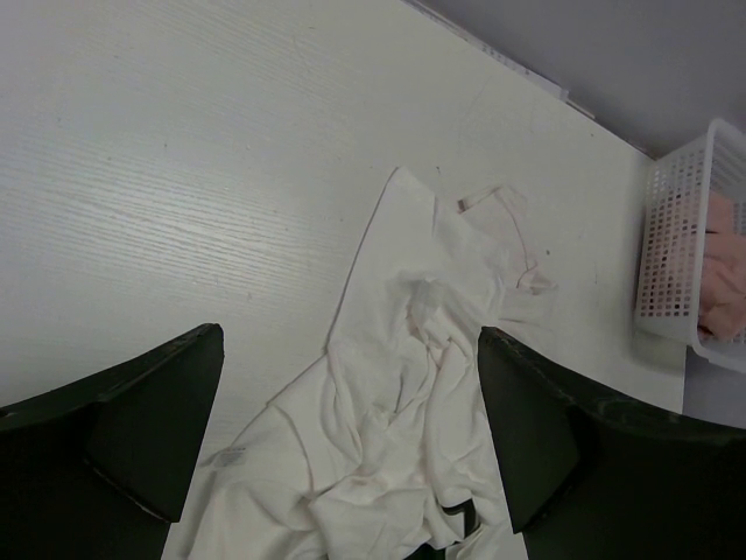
If the gripper moves 8 cm straight forward, do its fingertips overshoot the position level with the small sewn label?
yes
Across the image, toward the small sewn label, which way does the white cloth seen at (x=377, y=440) need to go? Left or right?
left
After a forward step of 3.2 cm, would the gripper's fingertips sit beyond the white cloth seen at (x=377, y=440)?
no
